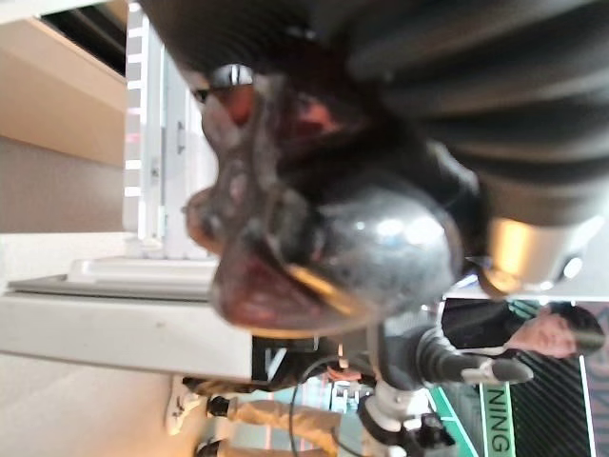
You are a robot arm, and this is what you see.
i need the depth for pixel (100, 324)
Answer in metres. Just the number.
0.232
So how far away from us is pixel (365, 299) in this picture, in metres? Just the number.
0.071
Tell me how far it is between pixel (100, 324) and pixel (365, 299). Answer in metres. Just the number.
0.243
